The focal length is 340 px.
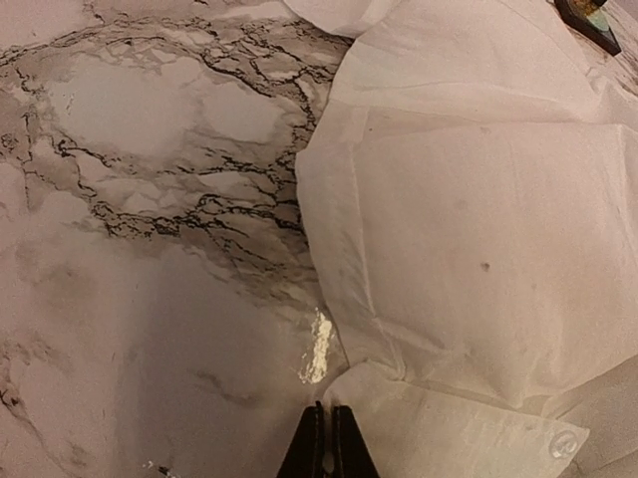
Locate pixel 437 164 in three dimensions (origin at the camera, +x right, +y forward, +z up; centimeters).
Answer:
(2.8, 8.0, 2.0)

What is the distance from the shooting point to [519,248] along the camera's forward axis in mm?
76

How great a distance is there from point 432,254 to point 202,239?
0.232 feet

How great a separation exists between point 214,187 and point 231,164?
0.010m

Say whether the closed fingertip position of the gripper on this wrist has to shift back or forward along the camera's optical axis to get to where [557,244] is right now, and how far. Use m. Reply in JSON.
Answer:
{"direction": "back", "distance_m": 0.018}

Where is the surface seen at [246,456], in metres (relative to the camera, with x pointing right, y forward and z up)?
(-0.025, 0.092, -0.068)

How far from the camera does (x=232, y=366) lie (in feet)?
0.321

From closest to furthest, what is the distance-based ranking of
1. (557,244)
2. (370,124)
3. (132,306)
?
(557,244), (132,306), (370,124)

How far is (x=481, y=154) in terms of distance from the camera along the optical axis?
7.9 cm

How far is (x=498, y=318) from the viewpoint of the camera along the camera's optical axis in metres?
0.078

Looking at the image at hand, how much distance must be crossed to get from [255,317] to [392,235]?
0.050 metres

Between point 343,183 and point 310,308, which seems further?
point 310,308

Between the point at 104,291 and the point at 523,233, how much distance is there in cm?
12.8

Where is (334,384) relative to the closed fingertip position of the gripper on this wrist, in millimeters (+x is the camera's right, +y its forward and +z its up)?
(2, 7, 9)

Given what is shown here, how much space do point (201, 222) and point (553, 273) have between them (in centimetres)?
10.7

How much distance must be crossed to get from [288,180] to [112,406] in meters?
0.099

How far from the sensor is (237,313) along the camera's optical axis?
0.102m

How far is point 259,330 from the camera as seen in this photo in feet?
0.334

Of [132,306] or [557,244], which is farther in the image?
[132,306]

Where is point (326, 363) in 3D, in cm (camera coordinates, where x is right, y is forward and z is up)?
(0.0, 10.3, -3.8)

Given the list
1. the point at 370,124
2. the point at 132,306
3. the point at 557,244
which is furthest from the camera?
the point at 370,124

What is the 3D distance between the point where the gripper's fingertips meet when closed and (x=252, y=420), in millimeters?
24

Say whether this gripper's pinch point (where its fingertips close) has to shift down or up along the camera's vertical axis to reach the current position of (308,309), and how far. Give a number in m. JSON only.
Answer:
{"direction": "up", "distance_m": 0.033}

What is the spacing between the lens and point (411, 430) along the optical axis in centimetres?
9.0

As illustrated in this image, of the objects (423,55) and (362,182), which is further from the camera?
(423,55)

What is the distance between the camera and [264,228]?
0.109 metres

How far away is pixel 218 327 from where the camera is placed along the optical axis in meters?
0.100
